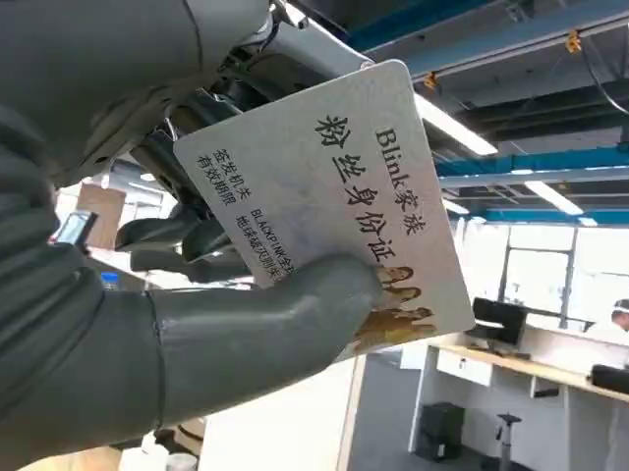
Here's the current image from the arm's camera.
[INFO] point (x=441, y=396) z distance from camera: 2559 mm
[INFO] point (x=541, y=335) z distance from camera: 2340 mm
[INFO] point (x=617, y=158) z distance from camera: 3414 mm
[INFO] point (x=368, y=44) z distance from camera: 2776 mm
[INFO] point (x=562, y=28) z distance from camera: 2043 mm
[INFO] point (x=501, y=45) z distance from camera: 2284 mm
